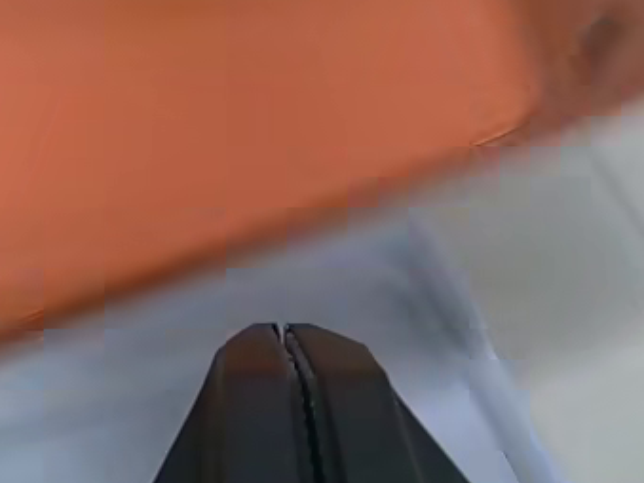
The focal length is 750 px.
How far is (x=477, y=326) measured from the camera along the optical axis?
0.216 meters

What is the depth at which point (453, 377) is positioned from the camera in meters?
0.205

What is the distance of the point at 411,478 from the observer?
6.6cm

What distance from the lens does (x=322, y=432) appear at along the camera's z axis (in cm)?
6.9

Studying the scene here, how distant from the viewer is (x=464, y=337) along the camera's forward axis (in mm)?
213

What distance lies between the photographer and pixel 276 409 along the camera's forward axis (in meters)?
0.071

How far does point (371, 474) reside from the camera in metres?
0.065

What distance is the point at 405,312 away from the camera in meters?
0.209
